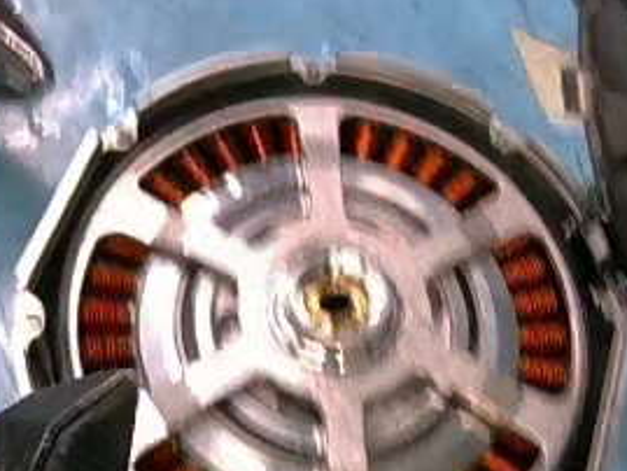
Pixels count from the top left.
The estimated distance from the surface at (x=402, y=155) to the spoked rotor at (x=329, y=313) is 3.0 centimeters.
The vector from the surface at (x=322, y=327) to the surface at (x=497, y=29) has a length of 10.9 centimeters.
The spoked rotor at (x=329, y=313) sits 13.4 centimeters from the camera.
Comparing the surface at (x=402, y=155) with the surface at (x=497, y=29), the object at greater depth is the surface at (x=497, y=29).
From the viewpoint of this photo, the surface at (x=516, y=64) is 21.1 centimeters away.
